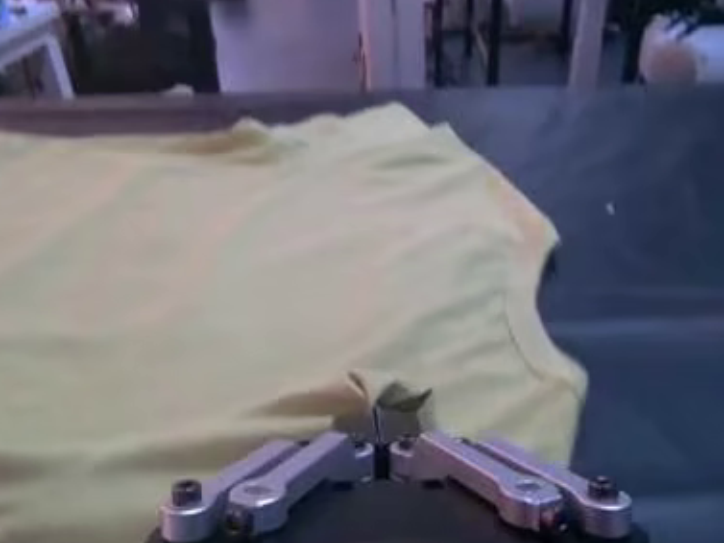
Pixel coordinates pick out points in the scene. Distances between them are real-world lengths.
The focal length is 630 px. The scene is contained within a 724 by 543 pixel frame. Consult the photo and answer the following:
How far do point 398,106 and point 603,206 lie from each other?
258 millimetres

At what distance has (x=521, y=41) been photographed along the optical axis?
3.434 m

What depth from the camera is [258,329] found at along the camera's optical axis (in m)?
0.385

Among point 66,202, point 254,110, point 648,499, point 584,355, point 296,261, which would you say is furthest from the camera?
point 254,110

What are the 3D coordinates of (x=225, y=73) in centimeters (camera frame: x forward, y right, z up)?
(334.4, -72.8, 105.4)

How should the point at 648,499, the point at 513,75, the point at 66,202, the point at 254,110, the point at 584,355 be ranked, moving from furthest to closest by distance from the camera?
1. the point at 513,75
2. the point at 254,110
3. the point at 66,202
4. the point at 584,355
5. the point at 648,499

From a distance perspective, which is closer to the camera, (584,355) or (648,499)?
(648,499)

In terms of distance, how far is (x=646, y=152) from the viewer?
1.814ft

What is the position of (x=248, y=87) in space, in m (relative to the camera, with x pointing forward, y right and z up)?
(3.152, -0.569, 0.924)

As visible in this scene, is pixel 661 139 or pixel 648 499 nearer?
pixel 648 499

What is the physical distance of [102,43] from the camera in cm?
192.3

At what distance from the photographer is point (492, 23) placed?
2.246m

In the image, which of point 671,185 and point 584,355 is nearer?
point 584,355

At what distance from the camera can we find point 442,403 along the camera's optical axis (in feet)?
1.079

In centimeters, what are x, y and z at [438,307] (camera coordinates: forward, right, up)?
(39.3, 4.7, -2.2)

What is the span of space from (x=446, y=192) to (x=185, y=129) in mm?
299

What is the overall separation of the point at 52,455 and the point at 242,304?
0.146 m

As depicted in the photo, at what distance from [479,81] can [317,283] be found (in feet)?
9.105

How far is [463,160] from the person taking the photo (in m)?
0.545

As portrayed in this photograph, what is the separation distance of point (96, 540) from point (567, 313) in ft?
0.923

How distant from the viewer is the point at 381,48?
128.9 centimetres

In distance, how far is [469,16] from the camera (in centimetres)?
337.7

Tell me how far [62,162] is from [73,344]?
0.932 ft
